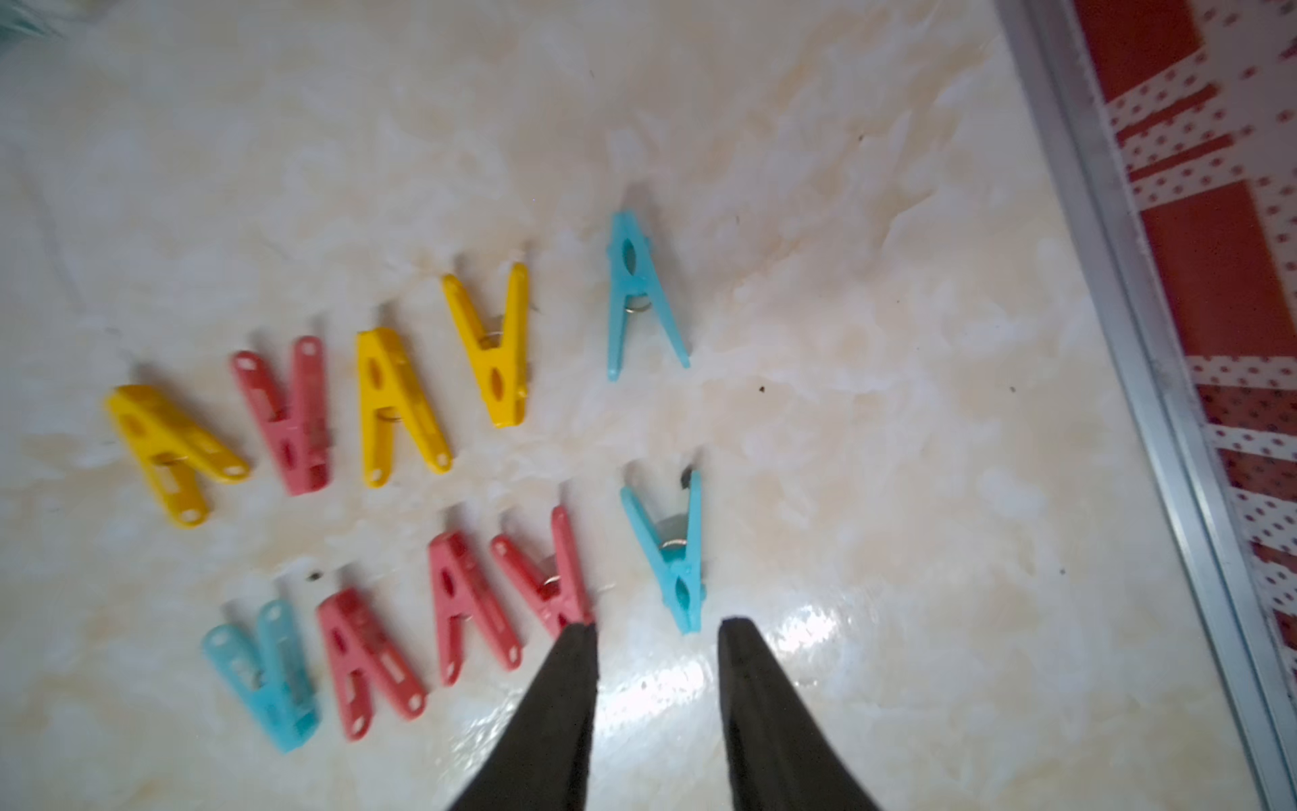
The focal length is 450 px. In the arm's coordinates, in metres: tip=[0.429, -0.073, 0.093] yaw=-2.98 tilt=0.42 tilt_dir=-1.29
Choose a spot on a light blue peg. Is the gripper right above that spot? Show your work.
Light blue peg: pixel (670, 555)
Going straight down, the gripper lands at: (664, 533)
Error right in the image ≈ 0.002 m
Error up in the image ≈ -0.006 m
Image right, in the arm's axes = (cos(yaw), sin(yaw)) = (cos(-2.98), sin(-2.98)) = (-0.987, -0.161)
Image up, in the arm's axes = (-sin(yaw), cos(yaw)) = (0.161, -0.987)
Move = error right × image right + error up × image up = 0.002 × (-0.987, -0.161) + (-0.006) × (0.161, -0.987) = (-0.003, 0.006) m
Goal = tip + move = (0.429, -0.073) + (-0.003, 0.006) = (0.426, -0.067) m
Distance to move = √((-0.003)² + 0.006²) = 0.007 m
Lined up (within 0.02 m)? 0.007 < 0.02, so yes
